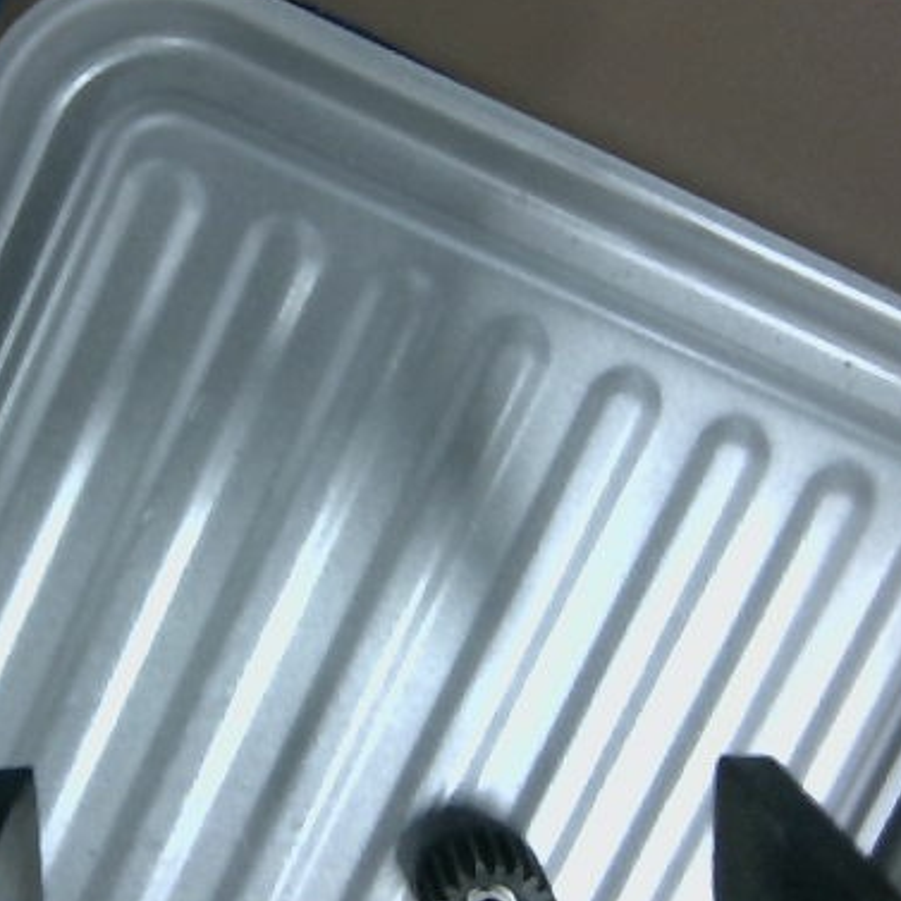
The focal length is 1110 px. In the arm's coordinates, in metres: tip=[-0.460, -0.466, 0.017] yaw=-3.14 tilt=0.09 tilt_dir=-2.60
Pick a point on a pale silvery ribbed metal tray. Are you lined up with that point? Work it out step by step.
Pale silvery ribbed metal tray: at (326, 457)
Going straight down, the gripper lands at: (348, 727)
Gap right in the picture ≈ -0.003 m
Gap up in the picture ≈ 0.046 m
Picture right, in the arm's axes = (cos(yaw), sin(yaw)) = (cos(-3.14), sin(-3.14)) = (-1.000, -0.002)
Picture up, in the arm's axes = (-sin(yaw), cos(yaw)) = (0.002, -1.000)
Move = gap right * picture right + gap up * picture up = -0.003 * (-1.000, -0.002) + 0.046 * (0.002, -1.000) = (0.003, -0.046) m
New position = tip + move = (-0.460, -0.466) + (0.003, -0.046) = (-0.457, -0.512) m
Distance to move = sqrt(0.003^2 + (-0.046)^2) = 0.046 m
Lined up (within 0.02 m)? 0.046 >= 0.02, so no
